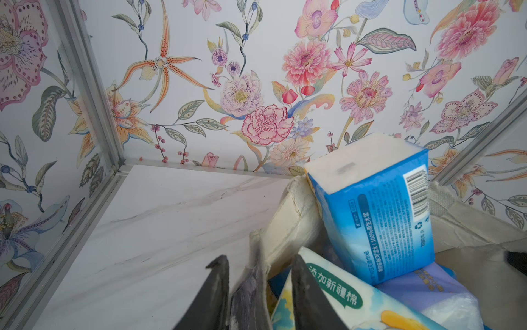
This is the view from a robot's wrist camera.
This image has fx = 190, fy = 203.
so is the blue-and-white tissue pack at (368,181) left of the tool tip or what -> no
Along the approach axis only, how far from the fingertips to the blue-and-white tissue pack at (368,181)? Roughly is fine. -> 6 centimeters
